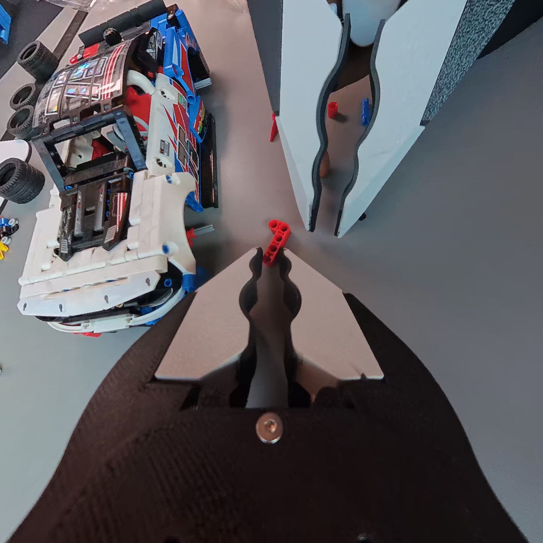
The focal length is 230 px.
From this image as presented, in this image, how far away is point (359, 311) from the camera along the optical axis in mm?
87

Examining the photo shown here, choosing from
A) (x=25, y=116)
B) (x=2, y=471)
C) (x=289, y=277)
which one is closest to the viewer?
(x=289, y=277)

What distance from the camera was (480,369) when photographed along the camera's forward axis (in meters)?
0.113

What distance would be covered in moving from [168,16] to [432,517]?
0.322m

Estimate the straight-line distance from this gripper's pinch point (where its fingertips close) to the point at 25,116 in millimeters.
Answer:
383

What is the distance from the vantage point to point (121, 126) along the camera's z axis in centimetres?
14.1

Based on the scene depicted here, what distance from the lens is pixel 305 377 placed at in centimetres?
7.1

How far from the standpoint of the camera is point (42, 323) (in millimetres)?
191

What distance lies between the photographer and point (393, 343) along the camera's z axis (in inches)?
2.93

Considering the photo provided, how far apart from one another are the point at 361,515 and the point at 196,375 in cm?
4.6

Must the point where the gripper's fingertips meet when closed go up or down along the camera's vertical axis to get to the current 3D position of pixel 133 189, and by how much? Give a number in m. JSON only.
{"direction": "up", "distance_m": 0.037}

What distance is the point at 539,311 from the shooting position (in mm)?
114

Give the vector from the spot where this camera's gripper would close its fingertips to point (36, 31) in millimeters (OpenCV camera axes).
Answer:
(-378, -373, 215)

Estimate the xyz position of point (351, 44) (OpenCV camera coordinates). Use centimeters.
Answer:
(5.1, -14.6, 14.7)

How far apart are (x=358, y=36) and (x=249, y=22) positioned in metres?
0.215

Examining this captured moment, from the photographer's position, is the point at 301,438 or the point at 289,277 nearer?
the point at 301,438

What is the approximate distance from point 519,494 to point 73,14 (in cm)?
70.9

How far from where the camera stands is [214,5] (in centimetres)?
27.0

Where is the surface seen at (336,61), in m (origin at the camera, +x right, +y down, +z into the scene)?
(0.027, -0.088, 0.095)

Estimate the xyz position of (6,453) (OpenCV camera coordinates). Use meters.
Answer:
(-0.190, 0.130, 0.163)

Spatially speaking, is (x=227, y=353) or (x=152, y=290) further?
(x=152, y=290)

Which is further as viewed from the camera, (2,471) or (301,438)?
(2,471)

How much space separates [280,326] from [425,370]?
0.286 ft

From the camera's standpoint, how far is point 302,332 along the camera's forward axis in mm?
78

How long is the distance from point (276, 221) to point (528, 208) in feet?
0.476

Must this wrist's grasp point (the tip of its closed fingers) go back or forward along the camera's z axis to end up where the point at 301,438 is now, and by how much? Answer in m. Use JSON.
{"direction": "back", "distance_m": 0.104}

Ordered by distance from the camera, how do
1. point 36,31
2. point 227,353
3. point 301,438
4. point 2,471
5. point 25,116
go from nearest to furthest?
point 301,438 < point 227,353 < point 2,471 < point 25,116 < point 36,31
